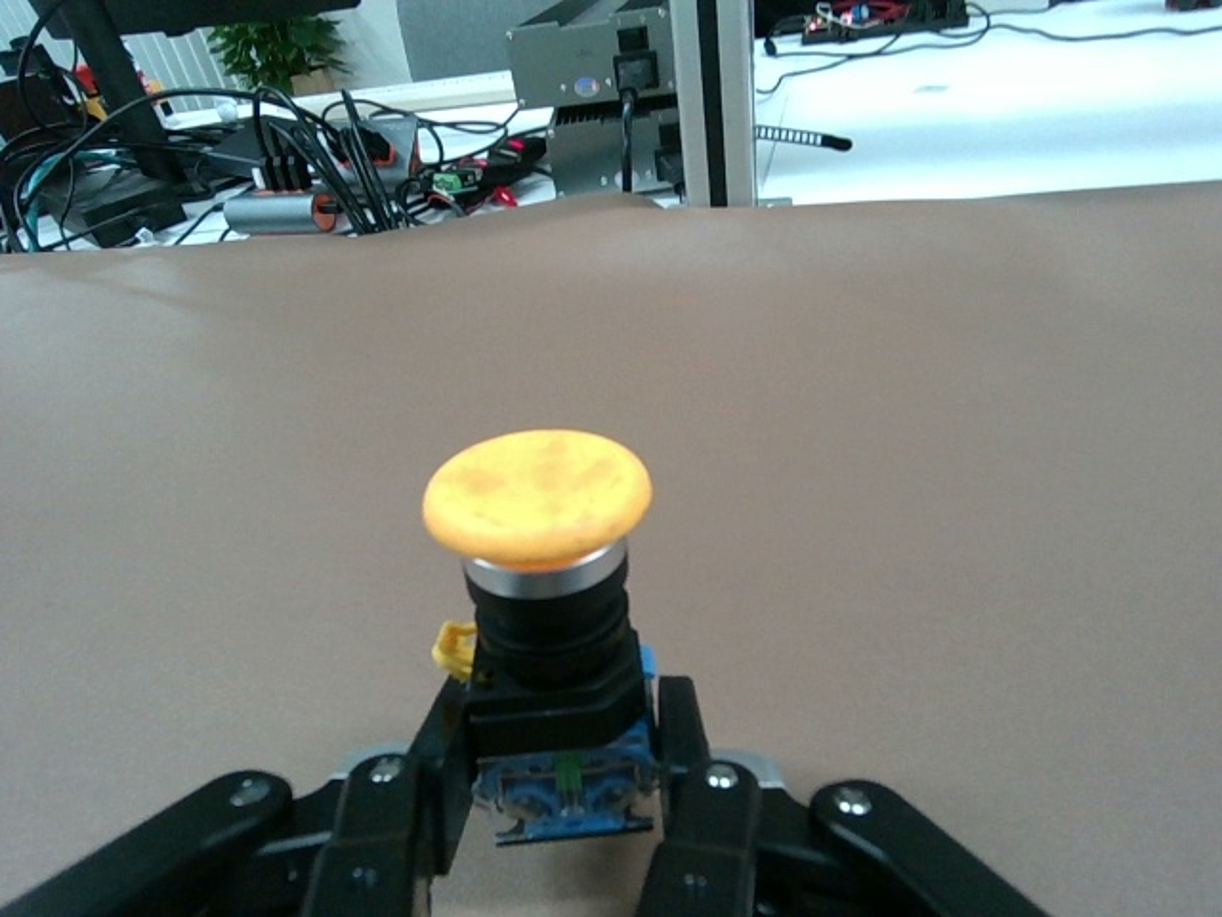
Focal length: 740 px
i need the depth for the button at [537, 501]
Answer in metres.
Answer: Roughly 0.120 metres.
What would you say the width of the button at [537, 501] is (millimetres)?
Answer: Around 38 millimetres across.
